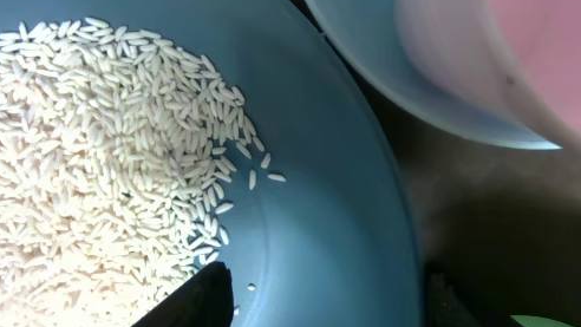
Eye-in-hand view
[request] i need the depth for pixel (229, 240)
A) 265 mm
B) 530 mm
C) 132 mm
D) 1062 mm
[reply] C)
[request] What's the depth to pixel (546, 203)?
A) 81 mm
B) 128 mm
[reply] B)
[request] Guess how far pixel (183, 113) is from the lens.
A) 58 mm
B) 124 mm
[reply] B)
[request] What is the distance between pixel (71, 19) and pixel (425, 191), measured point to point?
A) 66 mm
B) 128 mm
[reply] B)
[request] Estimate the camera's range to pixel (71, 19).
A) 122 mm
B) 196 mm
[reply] A)
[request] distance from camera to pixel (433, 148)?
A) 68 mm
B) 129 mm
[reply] B)
